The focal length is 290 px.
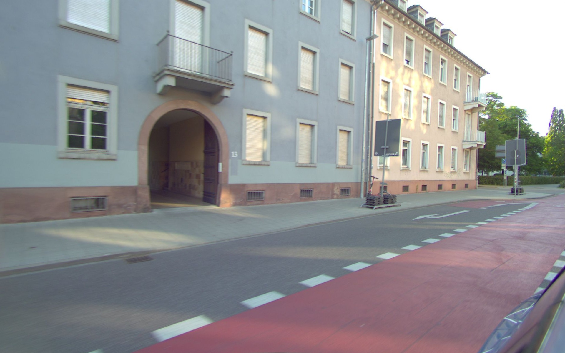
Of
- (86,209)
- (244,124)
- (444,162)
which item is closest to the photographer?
(86,209)

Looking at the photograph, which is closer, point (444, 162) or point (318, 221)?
point (318, 221)

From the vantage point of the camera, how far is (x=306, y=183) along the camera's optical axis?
1383cm

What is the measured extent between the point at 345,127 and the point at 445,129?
512 inches

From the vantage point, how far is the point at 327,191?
14782 millimetres

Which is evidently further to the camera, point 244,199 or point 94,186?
point 244,199

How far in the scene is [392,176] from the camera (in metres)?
18.9

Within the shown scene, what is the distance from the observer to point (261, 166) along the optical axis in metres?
12.2

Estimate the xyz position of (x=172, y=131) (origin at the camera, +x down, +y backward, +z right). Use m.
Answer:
(-2.16, -15.60, -5.66)

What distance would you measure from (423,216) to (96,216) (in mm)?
10705

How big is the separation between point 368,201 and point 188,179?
27.5 feet

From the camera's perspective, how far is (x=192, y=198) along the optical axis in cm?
1291

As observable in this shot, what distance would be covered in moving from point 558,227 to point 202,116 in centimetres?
1149

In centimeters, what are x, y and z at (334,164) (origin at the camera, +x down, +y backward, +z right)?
(-42, -1516, 290)

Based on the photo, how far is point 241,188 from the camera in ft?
37.8

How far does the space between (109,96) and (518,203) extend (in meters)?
19.3

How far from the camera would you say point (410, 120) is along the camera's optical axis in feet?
66.1

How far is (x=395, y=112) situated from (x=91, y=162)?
55.7ft

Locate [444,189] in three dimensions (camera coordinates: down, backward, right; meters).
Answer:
(1.28, -23.87, 13.57)

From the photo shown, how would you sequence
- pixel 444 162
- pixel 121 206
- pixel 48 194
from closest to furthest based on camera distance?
pixel 48 194 < pixel 121 206 < pixel 444 162

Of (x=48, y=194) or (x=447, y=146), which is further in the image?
(x=447, y=146)

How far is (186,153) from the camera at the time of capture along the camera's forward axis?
14.1 meters

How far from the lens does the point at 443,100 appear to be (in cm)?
2343
